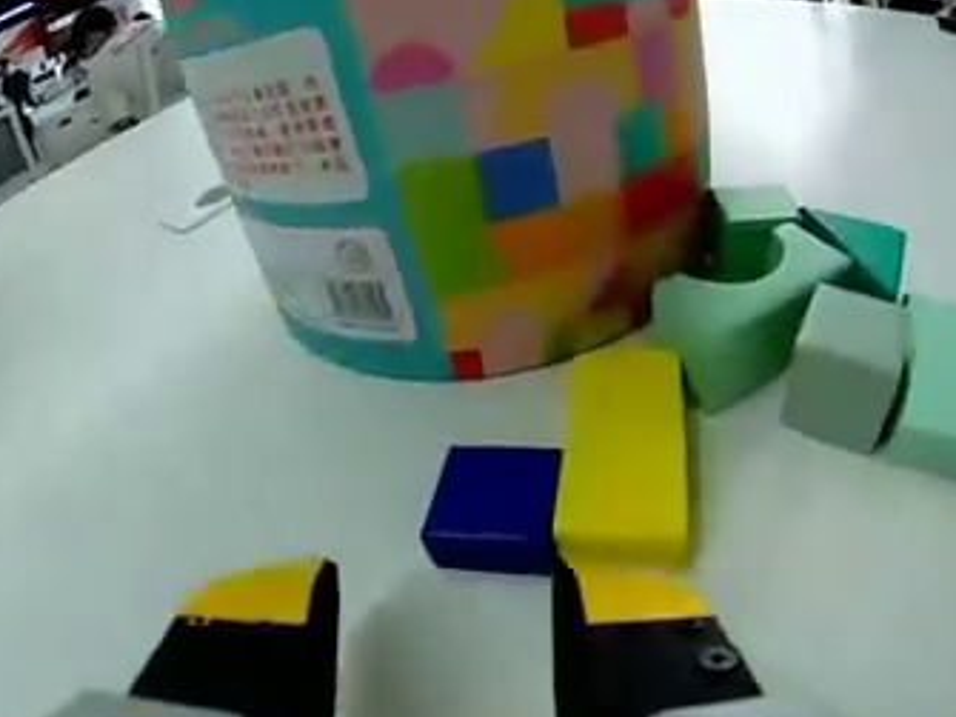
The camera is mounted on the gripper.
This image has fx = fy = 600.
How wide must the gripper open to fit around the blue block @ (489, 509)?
0.028 m

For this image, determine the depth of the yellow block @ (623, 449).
0.136 m

